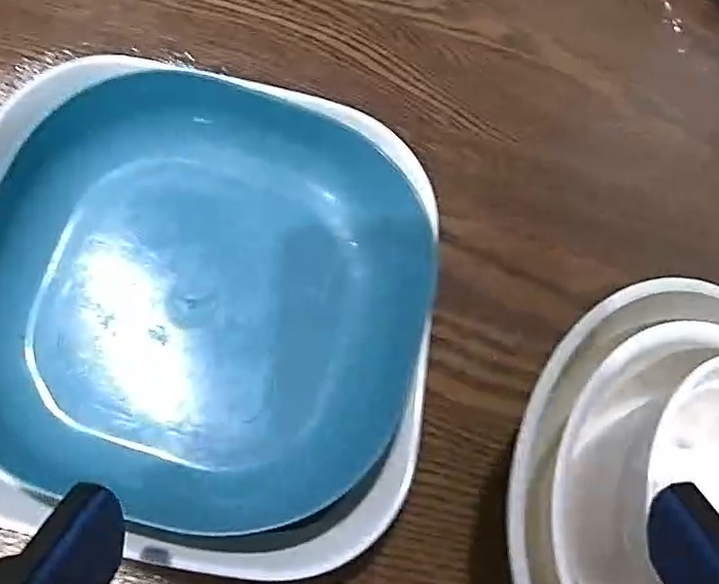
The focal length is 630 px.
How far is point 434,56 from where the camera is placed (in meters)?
0.258

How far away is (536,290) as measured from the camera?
231 mm

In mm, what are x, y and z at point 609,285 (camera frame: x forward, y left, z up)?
(242, -101, 3)

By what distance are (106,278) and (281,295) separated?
5.3cm

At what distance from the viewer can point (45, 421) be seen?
0.156 meters

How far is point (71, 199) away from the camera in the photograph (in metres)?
0.177

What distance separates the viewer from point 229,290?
18.6cm

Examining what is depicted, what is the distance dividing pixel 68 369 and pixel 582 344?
14.3 centimetres

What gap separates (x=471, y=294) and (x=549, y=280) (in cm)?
3.5

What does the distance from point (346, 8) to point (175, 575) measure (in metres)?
0.229

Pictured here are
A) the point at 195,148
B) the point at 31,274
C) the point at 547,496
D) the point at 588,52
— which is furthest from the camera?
the point at 588,52

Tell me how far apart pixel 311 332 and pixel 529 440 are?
0.238ft

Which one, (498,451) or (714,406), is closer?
(714,406)

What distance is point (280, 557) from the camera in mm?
157

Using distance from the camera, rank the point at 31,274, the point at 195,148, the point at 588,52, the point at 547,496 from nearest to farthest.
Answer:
the point at 547,496 → the point at 31,274 → the point at 195,148 → the point at 588,52

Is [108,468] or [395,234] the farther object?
[395,234]

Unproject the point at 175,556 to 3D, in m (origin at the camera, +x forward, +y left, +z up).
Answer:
(0.147, 0.048, -0.068)

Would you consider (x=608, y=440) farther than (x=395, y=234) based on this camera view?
No

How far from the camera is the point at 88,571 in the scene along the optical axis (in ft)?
0.306

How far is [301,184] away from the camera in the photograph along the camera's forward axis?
0.199m

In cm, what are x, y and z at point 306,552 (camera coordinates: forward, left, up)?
(15.8, 1.5, -6.9)

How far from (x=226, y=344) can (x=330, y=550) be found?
2.58 inches

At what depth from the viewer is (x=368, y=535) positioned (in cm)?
15.9
